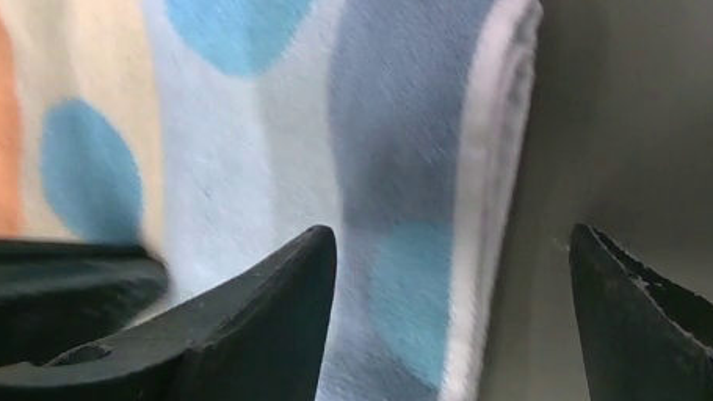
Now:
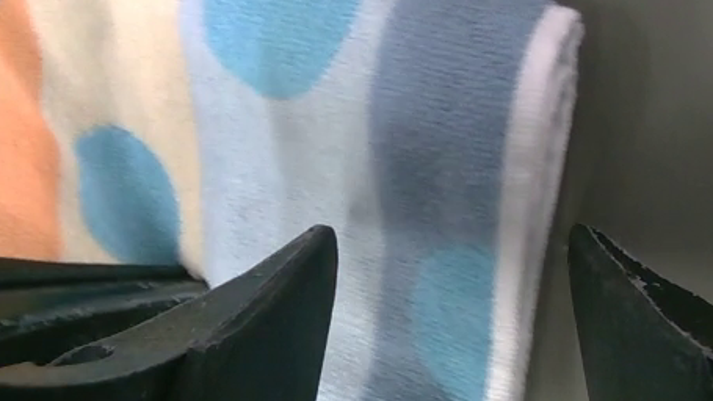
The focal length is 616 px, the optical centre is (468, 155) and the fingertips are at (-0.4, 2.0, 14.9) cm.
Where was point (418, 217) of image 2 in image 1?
[377, 195]
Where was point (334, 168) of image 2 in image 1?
[295, 146]
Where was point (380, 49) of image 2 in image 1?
[339, 28]
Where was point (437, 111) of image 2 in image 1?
[396, 91]
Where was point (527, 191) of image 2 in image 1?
[482, 169]
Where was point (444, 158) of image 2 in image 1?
[402, 137]
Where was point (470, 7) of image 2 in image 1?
out of view
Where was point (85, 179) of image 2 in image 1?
[46, 153]
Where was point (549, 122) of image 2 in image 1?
[504, 102]
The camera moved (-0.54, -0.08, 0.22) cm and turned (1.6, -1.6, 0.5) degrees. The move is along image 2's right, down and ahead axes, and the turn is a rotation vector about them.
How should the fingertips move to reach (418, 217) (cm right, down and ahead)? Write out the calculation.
In image 1: (377, 195)
Lens distortion: small
With the camera's turn undone = (377, 195) rotated by (-1.6, 1.6, -0.5) degrees = (395, 213)
Disparity in x = 395 − 418 = -23 px
Pixels from centre = 395 − 468 = -73 px
Depth = (focal length × move right − pixels from centre × move ahead) ÷ disparity = (616 × (-0.54) − (-73) × 0.22) ÷ (-23) = (-332.64 − (-16.06)) ÷ (-23) = -316.58 ÷ (-23) = 13.8 cm
Right of the camera = (x − centre x) × depth ÷ focal length = (418 − 468) × 13.8 ÷ 616 = -1.1 cm
Down from the camera = (y − centre y) × depth ÷ focal length = (217 − 155) × 13.8 ÷ 616 = 1.4 cm
From the fingertips = (right, down, depth) − fingertips = (-1.1, 1.4, 13.8) − (-0.4, 2.0, 14.9) = (-0.7, -0.6, -1.1) cm
Between the fingers? maybe
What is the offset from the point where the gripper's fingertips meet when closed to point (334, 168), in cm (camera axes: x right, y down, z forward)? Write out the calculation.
In image 1: (295, 146)
Lens distortion: small
With the camera's turn undone = (295, 146) rotated by (-1.6, 1.6, -0.5) degrees = (313, 165)
Disparity in x = 313 − 334 = -21 px
Pixels from centre = 313 − 468 = -155 px
Depth = (focal length × move right − pixels from centre × move ahead) ÷ disparity = (616 × (-0.54) − (-155) × 0.22) ÷ (-21) = (-332.64 − (-34.1)) ÷ (-21) = -298.54 ÷ (-21) = 14.2 cm
Right of the camera = (x − centre x) × depth ÷ focal length = (334 − 468) × 14.2 ÷ 616 = -3.1 cm
Down from the camera = (y − centre y) × depth ÷ focal length = (168 − 155) × 14.2 ÷ 616 = 0.3 cm
From the fingertips = (right, down, depth) − fingertips = (-3.1, 0.3, 14.2) − (-0.4, 2.0, 14.9) = (-2.7, -1.7, -0.7) cm
Between the fingers? maybe
